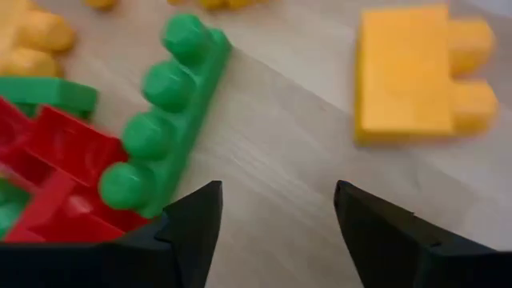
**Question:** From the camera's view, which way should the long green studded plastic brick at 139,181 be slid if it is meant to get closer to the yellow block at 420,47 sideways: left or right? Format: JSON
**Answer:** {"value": "right"}

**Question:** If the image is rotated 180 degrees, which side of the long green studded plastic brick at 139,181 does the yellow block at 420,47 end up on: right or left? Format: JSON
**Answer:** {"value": "left"}

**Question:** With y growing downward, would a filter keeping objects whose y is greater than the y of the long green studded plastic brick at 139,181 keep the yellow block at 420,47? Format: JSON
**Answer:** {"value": "no"}

